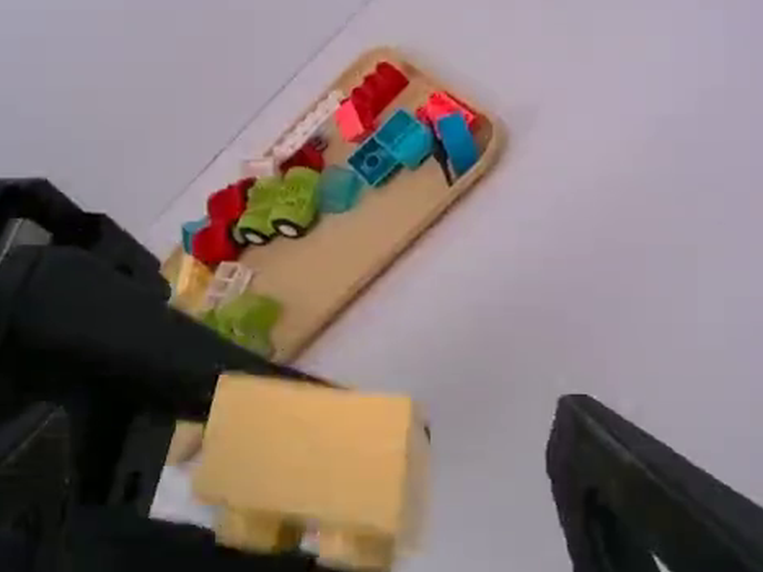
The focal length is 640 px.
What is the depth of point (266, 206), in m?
0.593
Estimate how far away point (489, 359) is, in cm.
36.1
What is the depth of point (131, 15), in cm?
70.0
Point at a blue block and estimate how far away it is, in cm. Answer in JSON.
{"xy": [401, 134], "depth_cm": 50.6}
